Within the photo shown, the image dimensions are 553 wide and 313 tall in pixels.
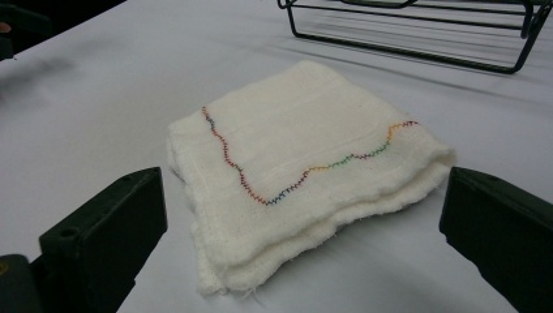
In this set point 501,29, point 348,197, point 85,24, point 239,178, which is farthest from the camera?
point 85,24

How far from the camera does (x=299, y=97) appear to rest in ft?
0.668

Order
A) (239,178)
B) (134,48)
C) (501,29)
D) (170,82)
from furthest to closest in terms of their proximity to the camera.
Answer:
1. (134,48)
2. (170,82)
3. (501,29)
4. (239,178)

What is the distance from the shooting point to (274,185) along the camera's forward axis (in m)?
0.160

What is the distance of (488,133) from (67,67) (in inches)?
19.78

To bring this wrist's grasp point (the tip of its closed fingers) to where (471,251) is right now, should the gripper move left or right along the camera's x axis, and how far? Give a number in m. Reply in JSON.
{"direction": "right", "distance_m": 0.046}

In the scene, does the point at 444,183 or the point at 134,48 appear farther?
the point at 134,48

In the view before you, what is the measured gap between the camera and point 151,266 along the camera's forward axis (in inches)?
6.17

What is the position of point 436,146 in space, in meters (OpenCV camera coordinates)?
(0.083, -0.005, 0.146)

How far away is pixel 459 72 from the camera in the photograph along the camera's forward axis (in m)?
0.207

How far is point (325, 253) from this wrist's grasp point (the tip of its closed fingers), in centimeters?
5.2

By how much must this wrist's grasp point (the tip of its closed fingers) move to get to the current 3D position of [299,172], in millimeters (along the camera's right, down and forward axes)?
(4, 3, 48)

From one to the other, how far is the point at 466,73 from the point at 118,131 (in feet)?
0.954

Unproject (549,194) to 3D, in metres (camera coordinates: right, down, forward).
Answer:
(0.130, 0.018, 0.134)

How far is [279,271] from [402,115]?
11.2cm

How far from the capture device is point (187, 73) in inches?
11.97

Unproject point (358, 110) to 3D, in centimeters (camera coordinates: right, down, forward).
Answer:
(5.2, -2.9, 17.9)

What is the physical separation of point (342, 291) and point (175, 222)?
10.5cm

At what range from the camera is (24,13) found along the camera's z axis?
1.217ft

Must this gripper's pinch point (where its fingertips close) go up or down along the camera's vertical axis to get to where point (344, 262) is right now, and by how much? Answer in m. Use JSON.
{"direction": "down", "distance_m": 0.044}

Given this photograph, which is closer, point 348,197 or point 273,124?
point 348,197

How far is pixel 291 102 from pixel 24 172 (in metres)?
0.244

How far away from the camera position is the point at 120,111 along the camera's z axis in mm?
283

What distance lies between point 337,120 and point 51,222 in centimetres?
21.0

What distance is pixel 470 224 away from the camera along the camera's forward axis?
7.9cm

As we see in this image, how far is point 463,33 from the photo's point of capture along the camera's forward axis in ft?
0.784

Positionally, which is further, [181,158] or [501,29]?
[501,29]
